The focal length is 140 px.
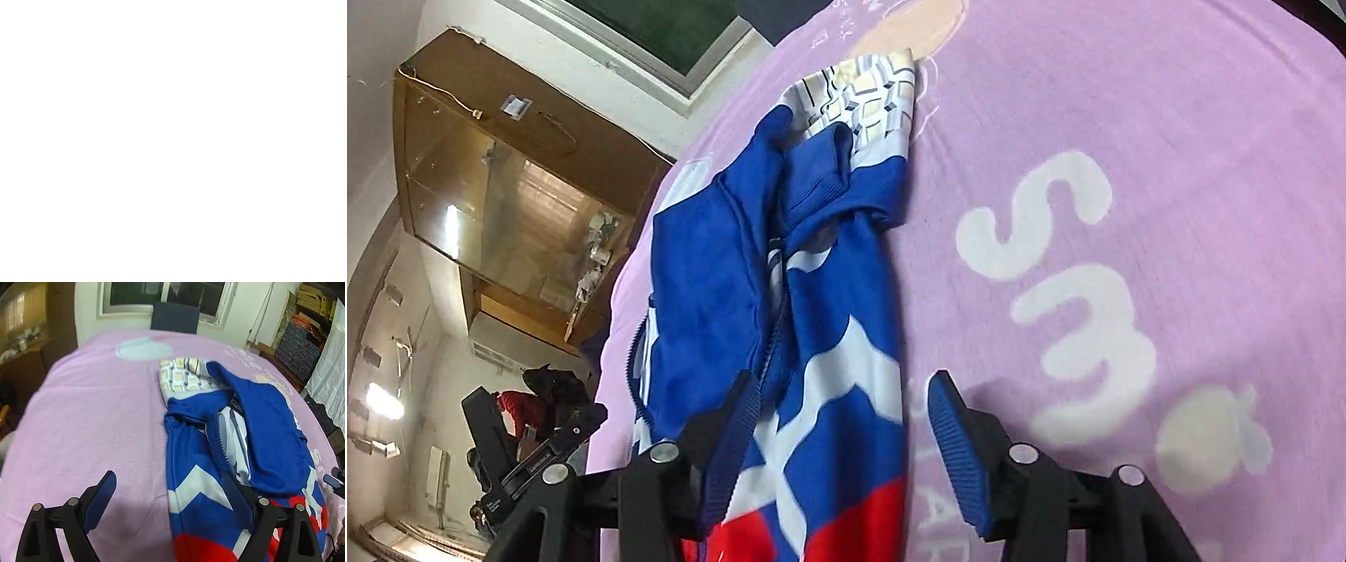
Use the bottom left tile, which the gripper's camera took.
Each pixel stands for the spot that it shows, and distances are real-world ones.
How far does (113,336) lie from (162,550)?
0.56 meters

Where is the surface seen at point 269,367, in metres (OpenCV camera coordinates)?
(0.462, -0.271, 0.541)

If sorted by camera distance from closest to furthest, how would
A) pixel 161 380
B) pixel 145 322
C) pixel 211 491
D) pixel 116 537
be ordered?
pixel 116 537 → pixel 211 491 → pixel 161 380 → pixel 145 322

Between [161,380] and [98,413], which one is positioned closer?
[98,413]

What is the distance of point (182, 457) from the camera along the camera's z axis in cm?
16.3

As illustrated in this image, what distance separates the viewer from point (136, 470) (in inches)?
5.69

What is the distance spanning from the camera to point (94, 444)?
153mm

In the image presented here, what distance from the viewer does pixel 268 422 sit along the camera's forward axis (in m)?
0.20

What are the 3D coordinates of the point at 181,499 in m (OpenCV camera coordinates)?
(0.010, 0.078, 0.131)

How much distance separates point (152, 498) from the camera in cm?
12.8

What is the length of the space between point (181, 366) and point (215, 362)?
68 millimetres

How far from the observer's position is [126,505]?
118mm

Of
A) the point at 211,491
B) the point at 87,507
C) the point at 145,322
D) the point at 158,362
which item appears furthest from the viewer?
the point at 145,322

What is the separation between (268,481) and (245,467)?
0.154ft

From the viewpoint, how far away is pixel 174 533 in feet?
0.35

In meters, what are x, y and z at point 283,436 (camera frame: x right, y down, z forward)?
(0.187, 0.021, 0.189)

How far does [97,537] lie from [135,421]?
148 mm

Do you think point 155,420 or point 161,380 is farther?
point 161,380

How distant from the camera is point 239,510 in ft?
0.23

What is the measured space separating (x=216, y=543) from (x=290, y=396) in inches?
20.65

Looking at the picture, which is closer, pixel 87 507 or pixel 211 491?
pixel 87 507

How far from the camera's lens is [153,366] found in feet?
0.97

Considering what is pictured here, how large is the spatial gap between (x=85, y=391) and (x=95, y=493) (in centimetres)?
19.8
